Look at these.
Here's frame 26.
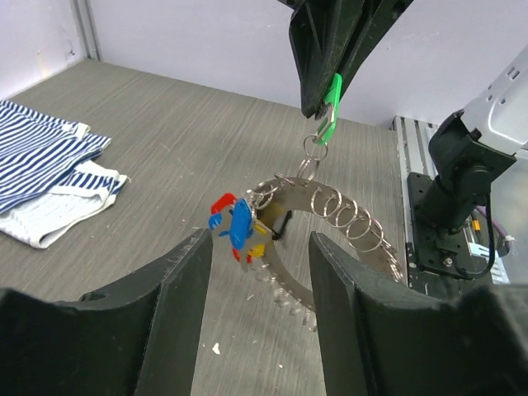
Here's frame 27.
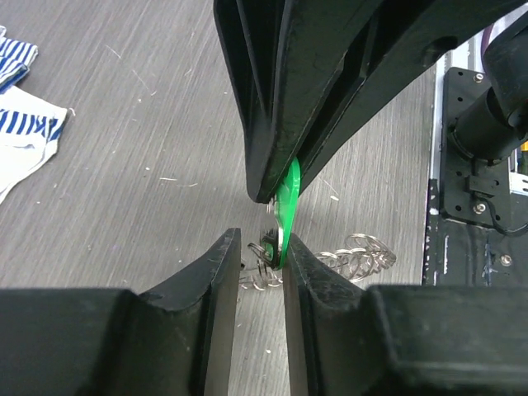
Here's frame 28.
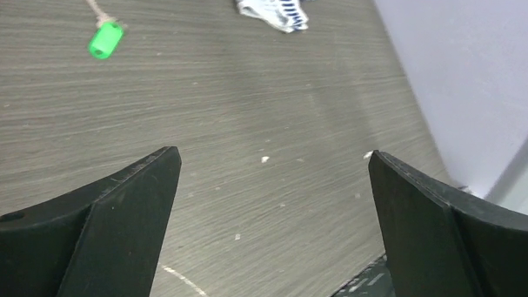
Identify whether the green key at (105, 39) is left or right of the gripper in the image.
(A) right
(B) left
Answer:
(B)
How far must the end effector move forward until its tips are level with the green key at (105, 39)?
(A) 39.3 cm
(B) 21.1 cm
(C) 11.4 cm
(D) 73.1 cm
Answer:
(B)
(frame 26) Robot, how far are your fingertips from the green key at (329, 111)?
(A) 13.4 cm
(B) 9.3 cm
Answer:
(B)
